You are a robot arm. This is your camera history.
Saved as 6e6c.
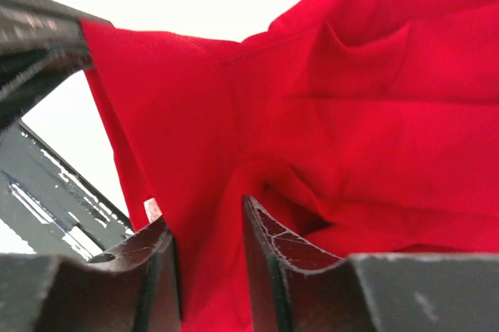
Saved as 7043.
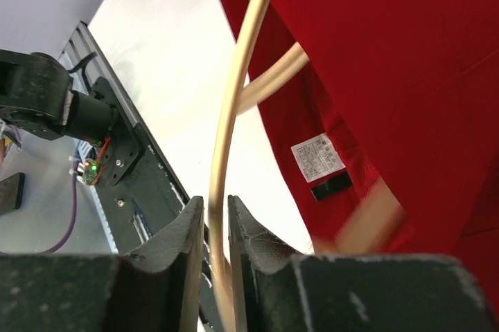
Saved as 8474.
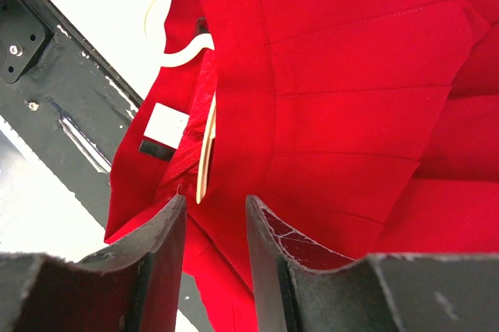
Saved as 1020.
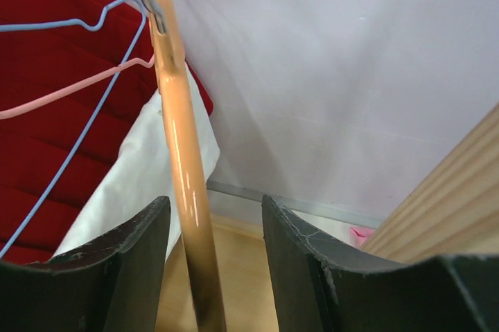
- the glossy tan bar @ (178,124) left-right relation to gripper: Left
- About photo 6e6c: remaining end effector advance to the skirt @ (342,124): 9.0 cm
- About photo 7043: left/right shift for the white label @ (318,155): 7.7 cm right
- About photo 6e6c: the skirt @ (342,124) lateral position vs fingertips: 9.7 cm right
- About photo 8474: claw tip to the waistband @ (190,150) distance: 10.3 cm
